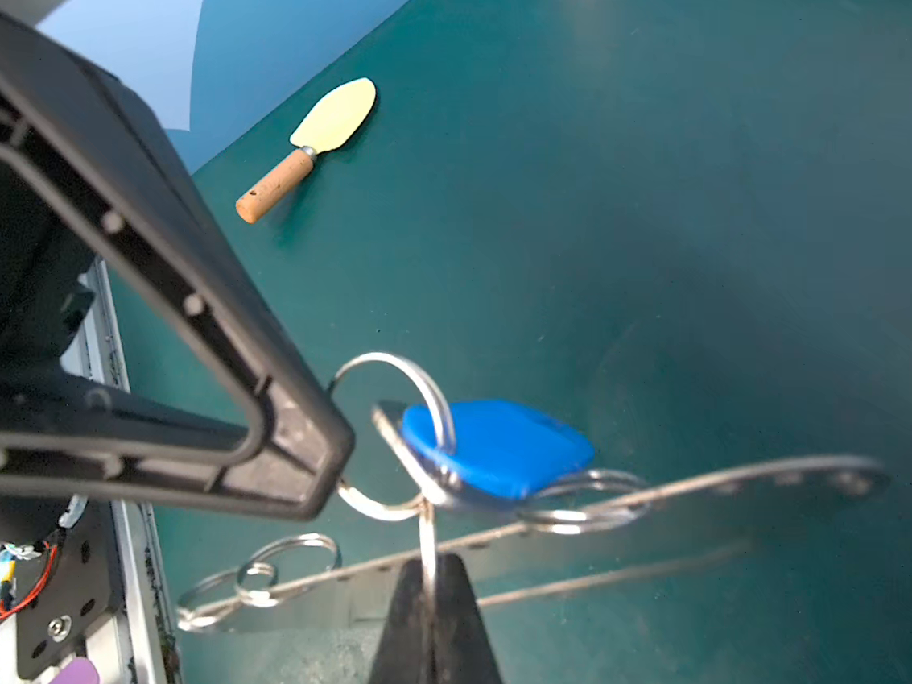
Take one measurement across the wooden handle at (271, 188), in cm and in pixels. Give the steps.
True size ≈ 8.6 cm
Edges: (240, 216), (310, 154)
Size in pixels = sqrt((310 - 240)^2 + (216 - 154)^2) = 94 px
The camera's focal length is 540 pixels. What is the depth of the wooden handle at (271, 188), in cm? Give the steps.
Distance from the camera = focal length * true size / size in pixels = 540 * 8.6 / 94 = 49.4 cm
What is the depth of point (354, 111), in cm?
53.1
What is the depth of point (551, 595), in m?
0.252
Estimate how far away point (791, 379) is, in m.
0.264
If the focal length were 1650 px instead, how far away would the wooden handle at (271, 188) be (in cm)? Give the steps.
Distance from the camera = focal length * true size / size in pixels = 1650 * 8.6 / 94 = 151.0 cm
